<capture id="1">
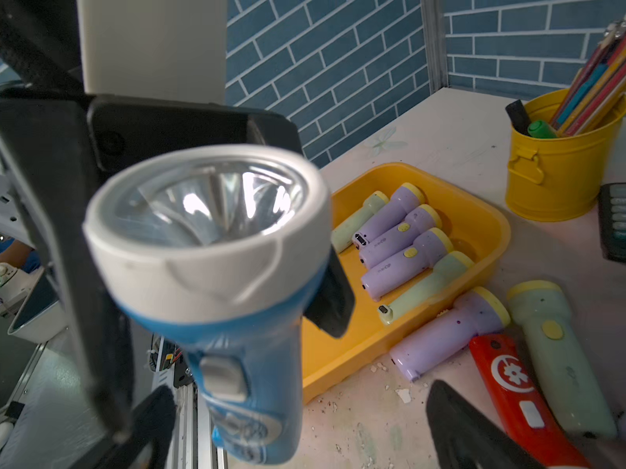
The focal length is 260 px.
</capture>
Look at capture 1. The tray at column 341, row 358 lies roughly 19 centimeters from the fingertips.
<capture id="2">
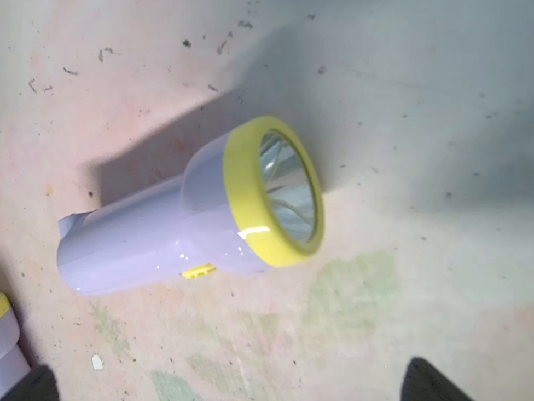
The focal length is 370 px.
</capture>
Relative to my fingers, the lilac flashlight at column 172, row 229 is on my left.
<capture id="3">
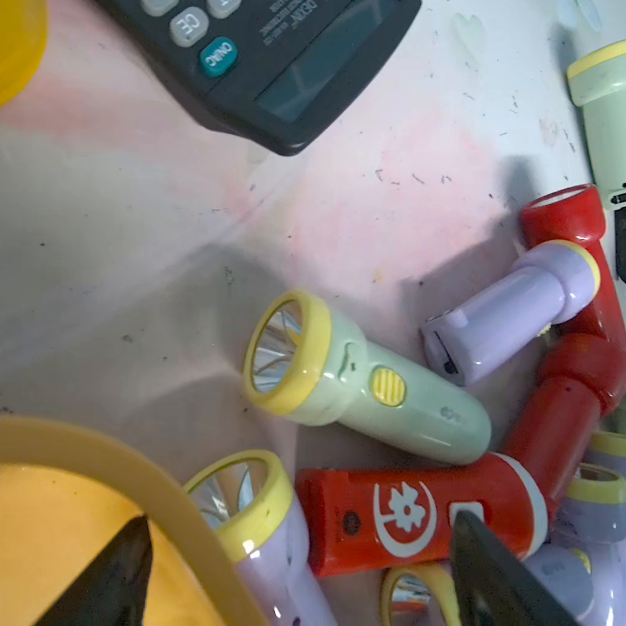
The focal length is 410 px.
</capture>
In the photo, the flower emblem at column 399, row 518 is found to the right of the gripper.
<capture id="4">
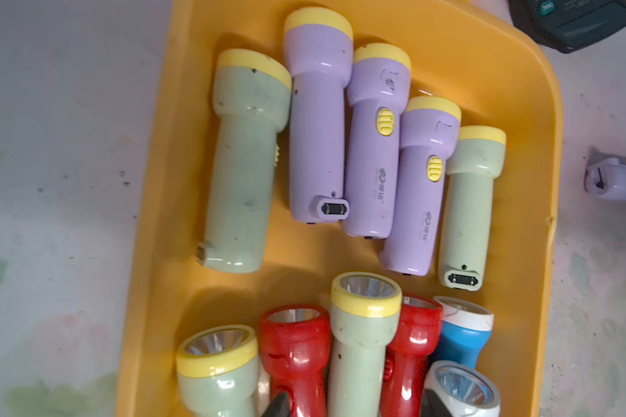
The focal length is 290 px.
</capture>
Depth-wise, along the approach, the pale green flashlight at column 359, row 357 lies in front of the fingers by 7 centimeters.
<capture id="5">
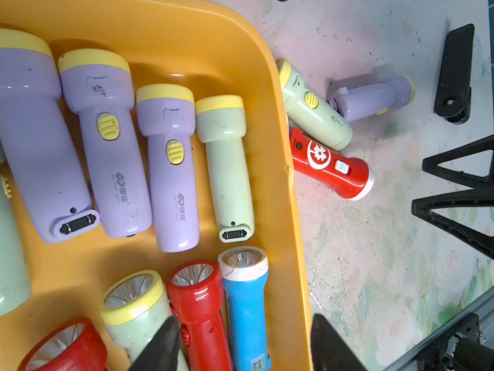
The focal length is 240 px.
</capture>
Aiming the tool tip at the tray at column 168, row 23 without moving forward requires 5 centimeters to the left and 10 centimeters up.
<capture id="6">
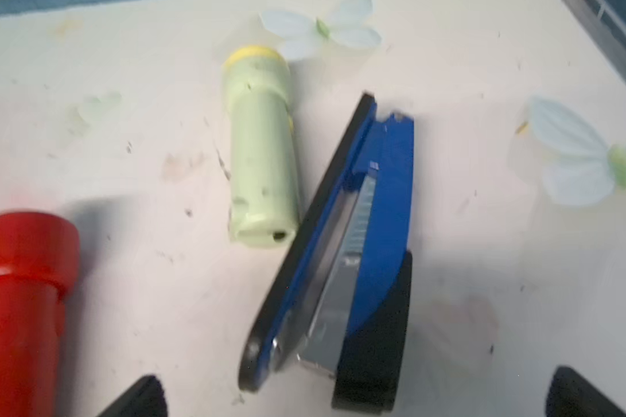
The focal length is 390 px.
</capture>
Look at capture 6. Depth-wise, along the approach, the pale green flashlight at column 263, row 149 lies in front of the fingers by 13 centimeters.
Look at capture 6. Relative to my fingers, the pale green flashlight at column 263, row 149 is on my left.
